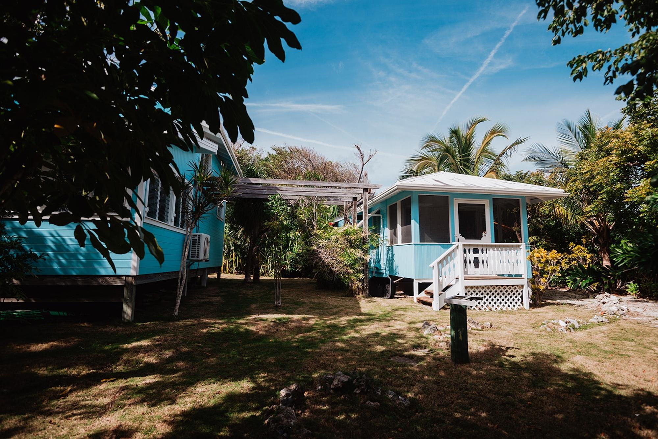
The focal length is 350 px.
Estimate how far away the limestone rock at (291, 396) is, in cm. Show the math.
Edges: (279, 395), (304, 395)
Actual size: about 23.9 cm
Size in the image = 304 - 279 = 25 px
Distance = focal length * actual size / size in the image = 350 * 23.9 / 25 = 334.6 cm
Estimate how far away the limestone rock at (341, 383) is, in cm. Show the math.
Edges: (330, 384), (353, 384)
Actual size: about 23.0 cm
Size in the image = 353 - 330 = 23 px
Distance = focal length * actual size / size in the image = 350 * 23.0 / 23 = 350.0 cm
